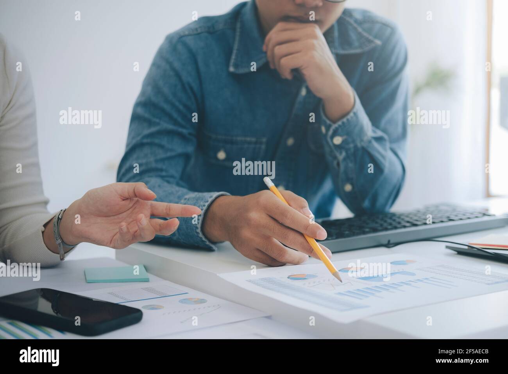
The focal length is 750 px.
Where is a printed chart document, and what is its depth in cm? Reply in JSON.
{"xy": [170, 310], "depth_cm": 82.1}
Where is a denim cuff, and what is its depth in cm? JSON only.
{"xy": [347, 128], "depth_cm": 127.8}
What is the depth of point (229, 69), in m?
1.40
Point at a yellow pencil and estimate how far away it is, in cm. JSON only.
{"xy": [307, 238], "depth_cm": 90.0}
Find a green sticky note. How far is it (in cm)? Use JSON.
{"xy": [117, 274], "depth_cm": 96.3}
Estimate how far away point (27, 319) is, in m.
0.78
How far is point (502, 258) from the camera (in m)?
0.95
